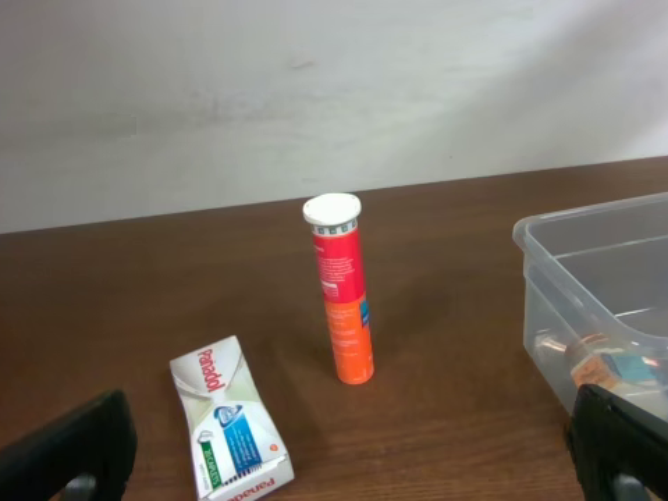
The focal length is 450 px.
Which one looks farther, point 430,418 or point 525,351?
point 525,351

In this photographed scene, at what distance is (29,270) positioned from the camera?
550 millimetres

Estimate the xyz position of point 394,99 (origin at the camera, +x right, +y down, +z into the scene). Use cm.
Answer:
(7.7, -19.0, 56.7)

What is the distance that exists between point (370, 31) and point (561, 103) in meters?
0.26

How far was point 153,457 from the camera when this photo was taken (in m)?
0.29

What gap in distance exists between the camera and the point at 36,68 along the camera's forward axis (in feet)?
1.81

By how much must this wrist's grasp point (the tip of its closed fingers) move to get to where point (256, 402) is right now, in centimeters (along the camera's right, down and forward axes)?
(-5.1, 5.9, 18.3)

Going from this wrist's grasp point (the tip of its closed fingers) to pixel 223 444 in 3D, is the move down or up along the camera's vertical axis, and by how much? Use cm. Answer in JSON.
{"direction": "down", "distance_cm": 7.5}

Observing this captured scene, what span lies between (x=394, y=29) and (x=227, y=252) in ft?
1.06

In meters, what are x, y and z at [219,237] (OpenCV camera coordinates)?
(-0.138, -0.016, 0.556)

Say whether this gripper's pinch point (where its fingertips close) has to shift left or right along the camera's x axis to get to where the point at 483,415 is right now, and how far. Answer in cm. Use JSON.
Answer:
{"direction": "right", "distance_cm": 9.2}

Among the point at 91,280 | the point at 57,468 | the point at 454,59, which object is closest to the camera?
the point at 57,468

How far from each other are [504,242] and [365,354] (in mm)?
226

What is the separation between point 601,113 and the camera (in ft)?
1.87

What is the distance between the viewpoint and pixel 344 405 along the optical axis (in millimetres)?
307

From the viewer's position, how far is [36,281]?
52.3cm

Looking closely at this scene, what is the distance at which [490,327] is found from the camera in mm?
352

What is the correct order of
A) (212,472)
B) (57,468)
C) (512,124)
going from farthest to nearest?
(512,124) → (212,472) → (57,468)

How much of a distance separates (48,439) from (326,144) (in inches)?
21.75

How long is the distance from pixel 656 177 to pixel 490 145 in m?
0.21

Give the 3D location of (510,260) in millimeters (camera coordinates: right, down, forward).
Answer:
(171, 10, 429)

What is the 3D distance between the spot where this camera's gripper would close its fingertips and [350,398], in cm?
22.7

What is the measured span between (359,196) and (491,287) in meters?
0.26

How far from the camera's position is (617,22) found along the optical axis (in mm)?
517

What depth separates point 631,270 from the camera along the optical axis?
0.31 m

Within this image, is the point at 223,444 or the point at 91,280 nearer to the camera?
the point at 223,444

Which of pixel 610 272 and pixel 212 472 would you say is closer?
pixel 212 472
